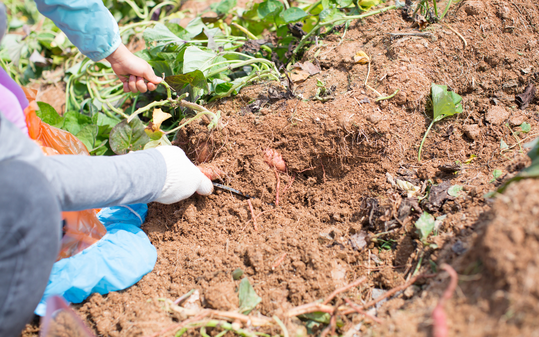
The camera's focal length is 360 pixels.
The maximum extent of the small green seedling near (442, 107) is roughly 136 mm.
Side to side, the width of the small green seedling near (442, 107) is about 56 mm.
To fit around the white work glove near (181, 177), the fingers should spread 96 mm.
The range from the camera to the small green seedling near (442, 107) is 642 mm.
